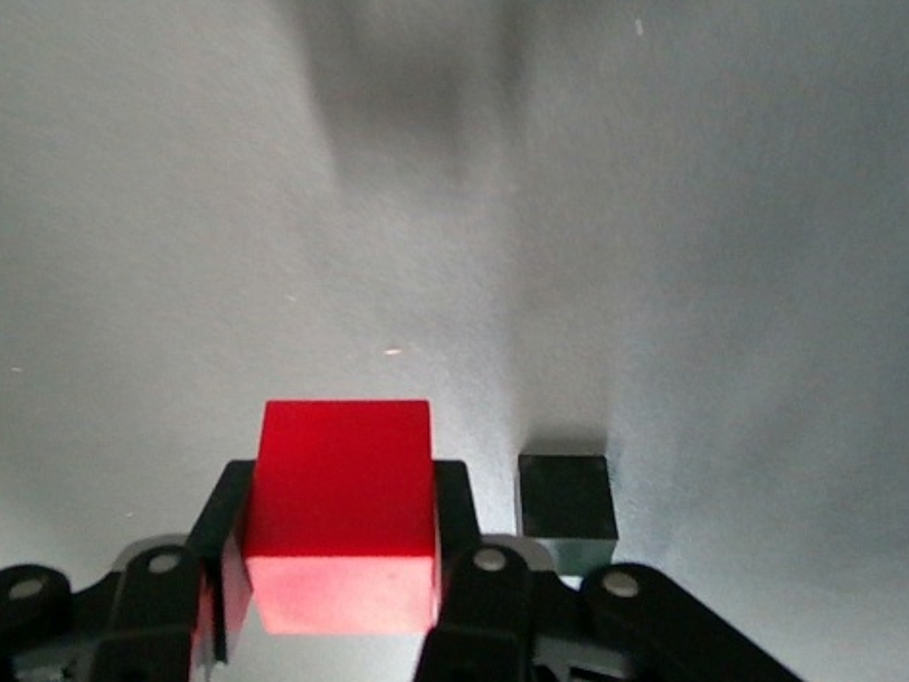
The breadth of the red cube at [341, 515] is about 36 mm.
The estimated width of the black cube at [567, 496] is 36 mm.
